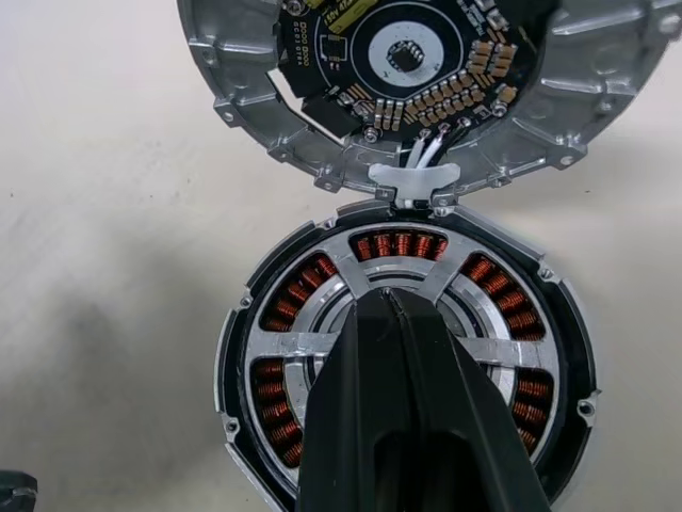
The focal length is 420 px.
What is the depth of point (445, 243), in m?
0.123
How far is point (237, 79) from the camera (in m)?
0.096
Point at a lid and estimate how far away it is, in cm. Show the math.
Location: (498, 90)
Edges: (215, 103), (629, 103)
Span in the image = 629 - 215 = 414 px
True span ≈ 8.9 cm
Distance from the camera = focal length * true span / span in the image = 420 * 8.9 / 414 = 9.0 cm
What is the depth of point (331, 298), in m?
0.121
